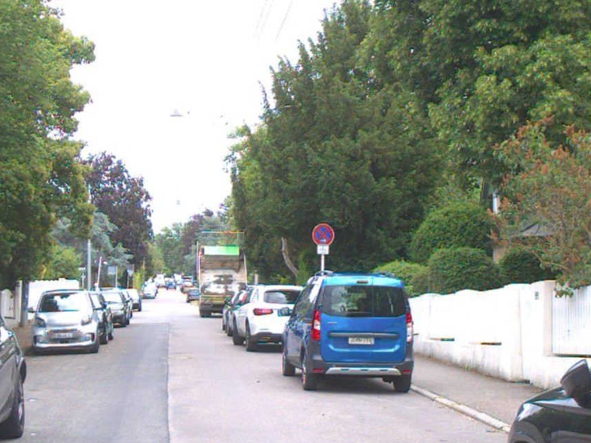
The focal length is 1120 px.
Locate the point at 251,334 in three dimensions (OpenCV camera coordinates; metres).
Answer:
(-1.10, 2.69, 28.05)

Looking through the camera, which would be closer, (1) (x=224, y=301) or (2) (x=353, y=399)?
(2) (x=353, y=399)

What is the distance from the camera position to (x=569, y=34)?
2613cm

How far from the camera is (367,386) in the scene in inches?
740

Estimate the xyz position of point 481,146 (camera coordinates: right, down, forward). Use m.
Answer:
(4.16, -1.60, 25.71)

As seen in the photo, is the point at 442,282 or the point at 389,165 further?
the point at 389,165

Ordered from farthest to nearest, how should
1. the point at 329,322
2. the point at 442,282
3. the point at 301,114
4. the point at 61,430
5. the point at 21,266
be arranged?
the point at 301,114, the point at 21,266, the point at 442,282, the point at 329,322, the point at 61,430

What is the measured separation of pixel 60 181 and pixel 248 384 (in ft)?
59.9

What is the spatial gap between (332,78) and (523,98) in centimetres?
1862

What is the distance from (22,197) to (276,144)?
44.3 feet

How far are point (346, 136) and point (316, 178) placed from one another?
195 centimetres

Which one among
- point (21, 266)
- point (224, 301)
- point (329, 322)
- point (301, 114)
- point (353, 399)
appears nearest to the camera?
point (353, 399)

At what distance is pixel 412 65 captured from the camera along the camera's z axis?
92.9 feet

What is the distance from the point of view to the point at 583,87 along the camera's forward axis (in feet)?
81.6

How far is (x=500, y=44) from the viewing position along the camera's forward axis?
26.4 metres

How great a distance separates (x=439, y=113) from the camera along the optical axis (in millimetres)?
26750

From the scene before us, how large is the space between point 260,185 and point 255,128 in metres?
3.36

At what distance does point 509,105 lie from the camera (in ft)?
82.5

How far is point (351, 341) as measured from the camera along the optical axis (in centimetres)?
1738

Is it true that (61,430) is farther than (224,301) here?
No

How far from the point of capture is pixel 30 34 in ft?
72.3

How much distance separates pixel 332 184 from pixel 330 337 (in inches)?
932

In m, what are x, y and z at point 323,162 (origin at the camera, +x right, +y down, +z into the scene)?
(1.02, -2.05, 41.60)
